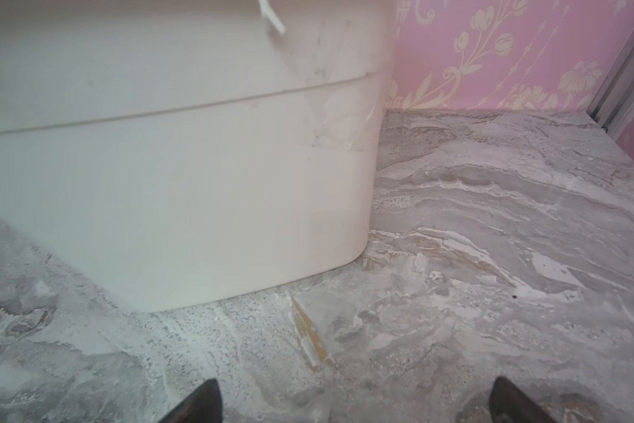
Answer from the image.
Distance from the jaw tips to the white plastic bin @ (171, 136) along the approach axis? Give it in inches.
Close to 1.9 inches.
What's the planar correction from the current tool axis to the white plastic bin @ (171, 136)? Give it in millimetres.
It's 68 millimetres to the left and 73 millimetres up in the gripper's frame.
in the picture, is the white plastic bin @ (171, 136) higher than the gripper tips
Yes.
